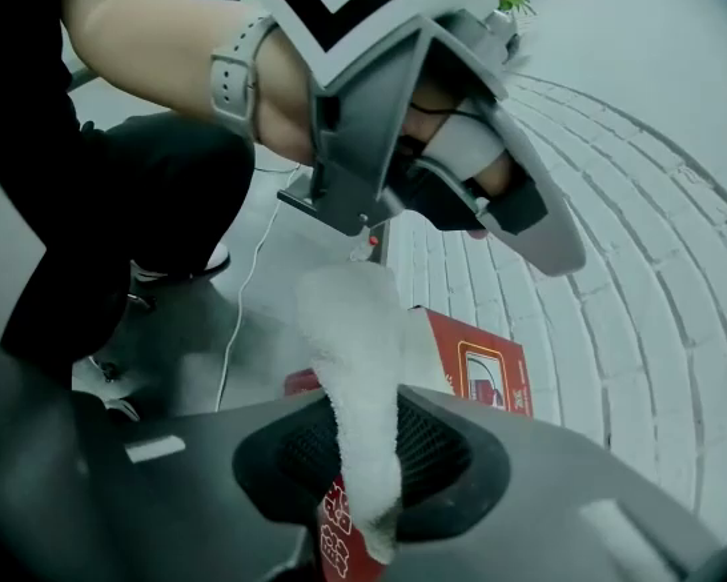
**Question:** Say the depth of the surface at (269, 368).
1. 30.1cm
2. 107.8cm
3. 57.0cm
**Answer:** 3

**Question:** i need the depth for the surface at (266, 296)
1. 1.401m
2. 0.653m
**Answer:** 2

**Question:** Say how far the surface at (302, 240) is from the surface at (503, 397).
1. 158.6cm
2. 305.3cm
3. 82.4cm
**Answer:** 3

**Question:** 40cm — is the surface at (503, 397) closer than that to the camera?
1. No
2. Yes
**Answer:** 2

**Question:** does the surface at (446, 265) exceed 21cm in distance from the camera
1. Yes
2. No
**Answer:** 1

